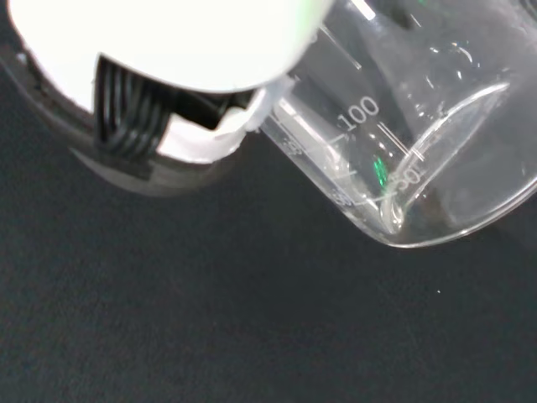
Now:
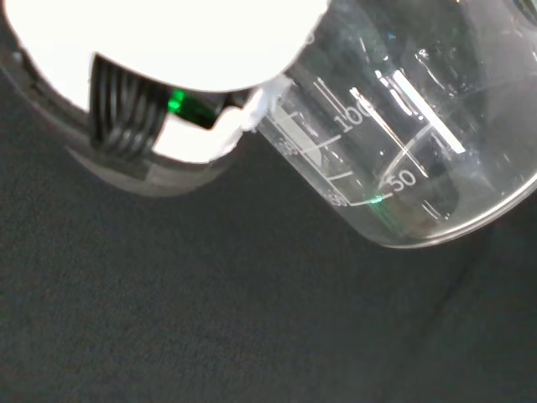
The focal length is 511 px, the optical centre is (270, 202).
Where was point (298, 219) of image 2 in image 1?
[354, 313]
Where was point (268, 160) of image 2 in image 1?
[318, 243]
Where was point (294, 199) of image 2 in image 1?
[349, 288]
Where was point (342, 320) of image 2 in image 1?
out of view
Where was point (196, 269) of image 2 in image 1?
[236, 365]
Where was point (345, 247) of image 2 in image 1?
[413, 350]
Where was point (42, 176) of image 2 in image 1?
[82, 253]
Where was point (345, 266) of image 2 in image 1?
[414, 375]
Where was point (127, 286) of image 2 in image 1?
[158, 381]
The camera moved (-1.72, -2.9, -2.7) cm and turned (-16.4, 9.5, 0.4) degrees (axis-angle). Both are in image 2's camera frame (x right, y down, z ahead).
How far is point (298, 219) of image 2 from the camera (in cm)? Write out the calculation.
In image 1: (354, 313)
Lens distortion: small
Corrected for the turn = (354, 313) rotated by (16.4, -9.5, -0.4) degrees = (267, 164)
Parallax in y = 164 - 219 = -55 px
Pixels from centre = 164 - 202 = -38 px
Depth = (focal length * move down - pixels from centre * move ahead) / parallax = (511 * (-2.9) - (-38) * (-2.7)) / (-55) = (-1481.9 - 102.6) / (-55) = -1584.5 / (-55) = 28.8 cm
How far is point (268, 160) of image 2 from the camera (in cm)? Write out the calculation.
In image 1: (318, 243)
Lens distortion: small
Corrected for the turn = (318, 243) rotated by (16.4, -9.5, -0.4) degrees = (232, 95)
Parallax in y = 95 - 160 = -65 px
Pixels from centre = 95 - 202 = -107 px
Depth = (focal length * move down - pixels from centre * move ahead) / parallax = (511 * (-2.9) - (-107) * (-2.7)) / (-65) = (-1481.9 - 288.9) / (-65) = -1770.8 / (-65) = 27.2 cm
